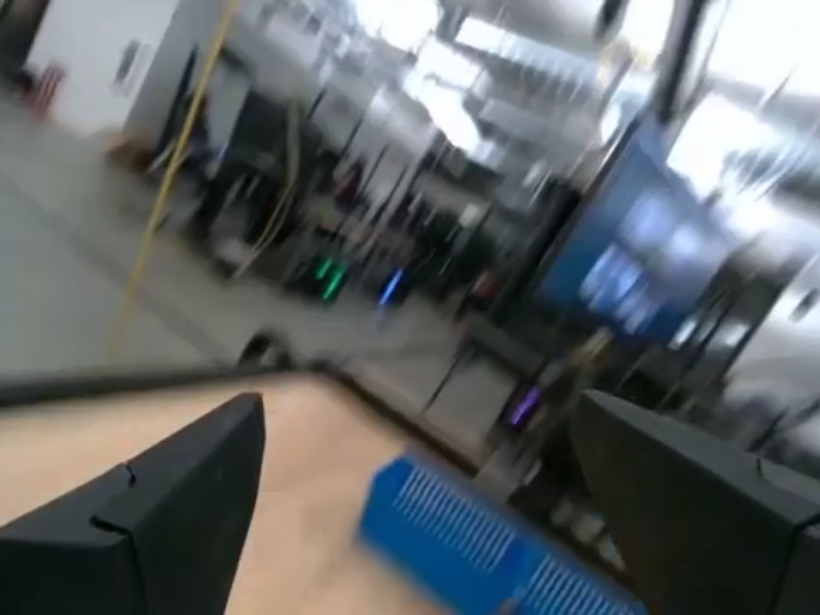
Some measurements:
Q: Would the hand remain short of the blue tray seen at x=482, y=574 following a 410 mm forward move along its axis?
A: No.
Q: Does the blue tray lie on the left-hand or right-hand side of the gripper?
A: Right.
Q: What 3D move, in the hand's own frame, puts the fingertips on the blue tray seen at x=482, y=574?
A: Right: 84 mm, down: 302 mm, forward: 257 mm.
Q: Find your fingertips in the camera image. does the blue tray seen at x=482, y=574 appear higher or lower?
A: Lower.
